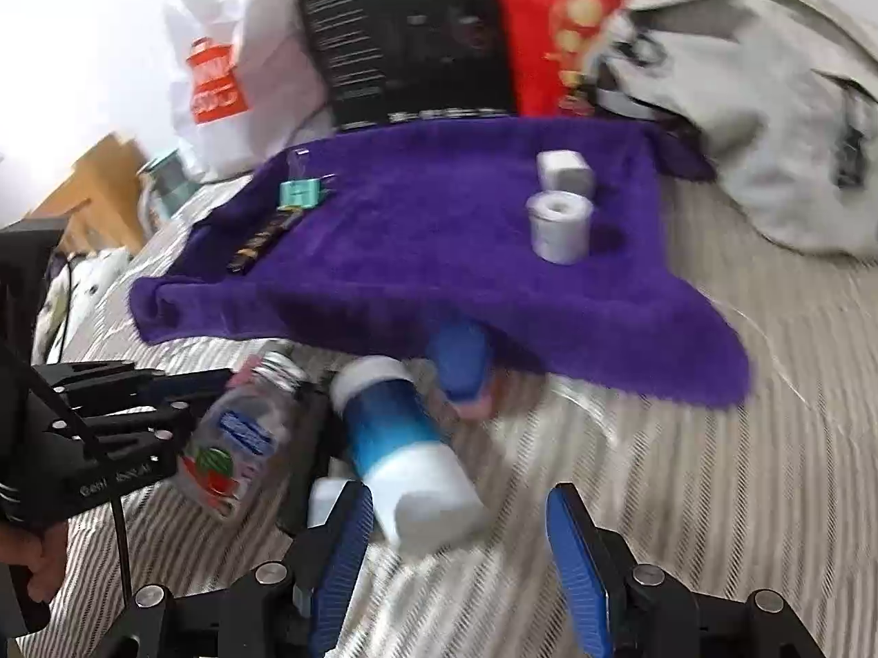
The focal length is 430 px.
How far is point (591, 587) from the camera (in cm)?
7.5
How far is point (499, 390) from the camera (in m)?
0.19
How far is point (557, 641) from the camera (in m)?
0.13
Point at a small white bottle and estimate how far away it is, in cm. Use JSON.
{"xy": [425, 500], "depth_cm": 13.2}
